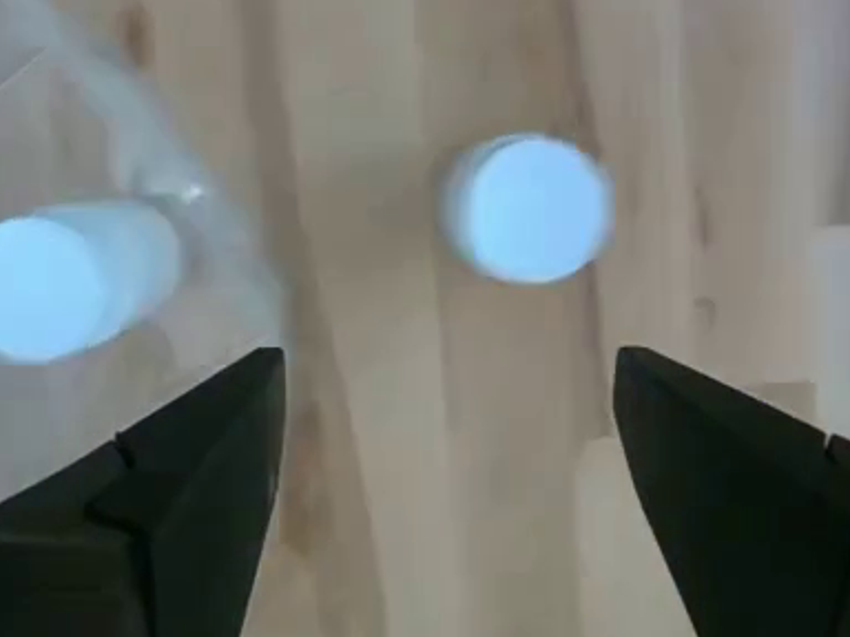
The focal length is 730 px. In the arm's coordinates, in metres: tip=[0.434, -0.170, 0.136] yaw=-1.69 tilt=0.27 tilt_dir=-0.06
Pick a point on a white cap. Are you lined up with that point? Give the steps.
White cap: at (527, 204)
Spot straight below the gripper: (437, 280)
Error right in the picture ≈ 0.020 m
Error up in the picture ≈ 0.028 m
Picture right, in the arm's axes = (cos(yaw), sin(yaw)) = (cos(-1.69), sin(-1.69)) = (-0.119, -0.993)
Picture up, in the arm's axes = (-sin(yaw), cos(yaw)) = (0.993, -0.119)
Move = error right × picture right + error up × picture up = 0.020 × (-0.119, -0.993) + 0.028 × (0.993, -0.119) = (0.025, -0.023) m
Goal = tip + move = (0.434, -0.170) + (0.025, -0.023) = (0.459, -0.193) m
Distance to move = √(0.025² + (-0.023)²) = 0.034 m
Lined up (within 0.02 m)? 0.034 ≥ 0.02, so no
